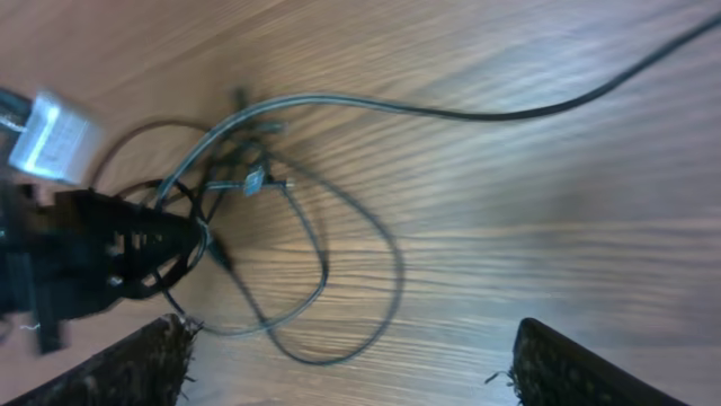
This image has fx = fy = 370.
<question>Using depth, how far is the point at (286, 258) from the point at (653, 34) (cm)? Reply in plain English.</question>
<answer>About 31.5 cm, straight-line.</answer>
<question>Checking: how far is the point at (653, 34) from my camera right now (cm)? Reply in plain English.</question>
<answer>Estimated at 20.7 cm.</answer>
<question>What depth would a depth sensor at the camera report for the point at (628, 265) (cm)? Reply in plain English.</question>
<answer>Its depth is about 22.5 cm.</answer>
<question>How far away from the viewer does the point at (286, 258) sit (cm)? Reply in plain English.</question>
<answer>Maybe 34.9 cm.</answer>
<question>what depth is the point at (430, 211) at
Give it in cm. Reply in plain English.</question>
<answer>Estimated at 27.9 cm.</answer>
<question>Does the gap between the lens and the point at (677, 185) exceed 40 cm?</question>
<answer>No</answer>
